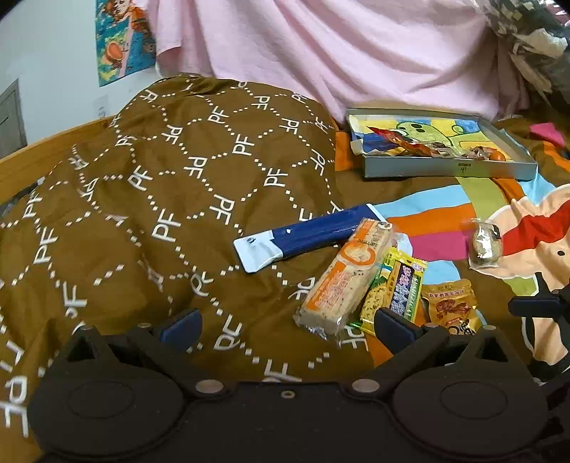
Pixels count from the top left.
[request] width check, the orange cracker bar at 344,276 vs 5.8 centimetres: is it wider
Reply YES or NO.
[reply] NO
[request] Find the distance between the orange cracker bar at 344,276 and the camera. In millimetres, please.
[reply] 216 millimetres.
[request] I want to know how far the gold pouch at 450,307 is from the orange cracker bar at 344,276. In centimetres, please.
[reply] About 12.3 centimetres.
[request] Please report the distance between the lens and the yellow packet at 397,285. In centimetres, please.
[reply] 23.9 centimetres, roughly.
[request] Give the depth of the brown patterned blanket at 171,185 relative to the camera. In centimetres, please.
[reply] The depth is 28.6 centimetres.
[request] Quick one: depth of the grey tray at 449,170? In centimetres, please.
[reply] 35.0 centimetres or so.
